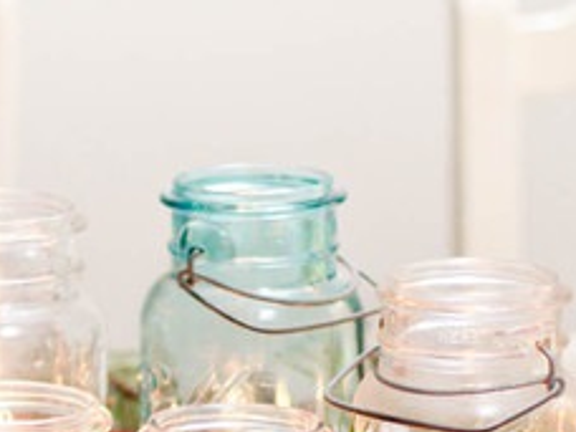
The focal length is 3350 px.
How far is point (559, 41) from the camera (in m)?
2.12
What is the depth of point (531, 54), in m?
2.12
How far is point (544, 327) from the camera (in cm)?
141.4
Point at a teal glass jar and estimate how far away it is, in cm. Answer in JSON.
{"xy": [251, 291], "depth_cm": 157.0}
